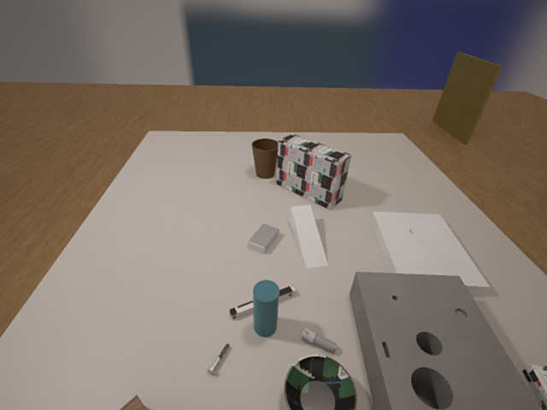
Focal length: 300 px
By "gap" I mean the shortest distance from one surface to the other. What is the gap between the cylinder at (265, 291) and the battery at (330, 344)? 4.0 centimeters
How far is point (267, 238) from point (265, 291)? 19.5 centimeters
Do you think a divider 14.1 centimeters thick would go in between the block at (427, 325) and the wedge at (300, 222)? No
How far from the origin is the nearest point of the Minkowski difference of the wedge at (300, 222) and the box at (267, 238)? 3.3 centimeters
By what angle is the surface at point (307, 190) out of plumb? 0 degrees
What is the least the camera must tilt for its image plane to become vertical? 37 degrees
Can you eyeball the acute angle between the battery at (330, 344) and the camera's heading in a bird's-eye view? 63 degrees
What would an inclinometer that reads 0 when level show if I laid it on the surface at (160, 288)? 0 degrees
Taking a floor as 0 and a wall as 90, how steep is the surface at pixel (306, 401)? 1 degree
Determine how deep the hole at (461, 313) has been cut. 0.5 centimeters
